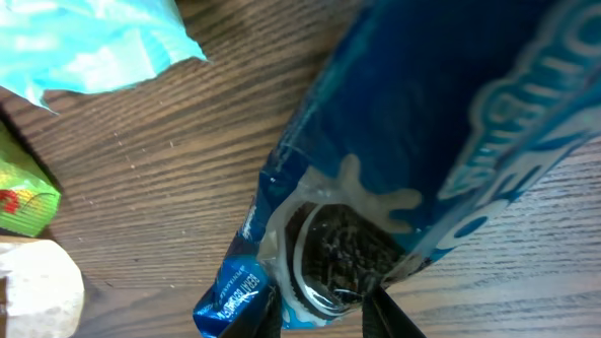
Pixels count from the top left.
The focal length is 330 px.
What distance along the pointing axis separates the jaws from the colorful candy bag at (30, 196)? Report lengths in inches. ~2.6 inches
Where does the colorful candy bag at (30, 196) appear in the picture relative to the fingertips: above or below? above
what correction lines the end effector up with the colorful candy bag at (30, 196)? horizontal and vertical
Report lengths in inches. left: 5.5 inches, up: 0.0 inches
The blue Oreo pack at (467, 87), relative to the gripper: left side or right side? right
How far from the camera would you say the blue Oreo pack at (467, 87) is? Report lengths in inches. ~2.7 inches
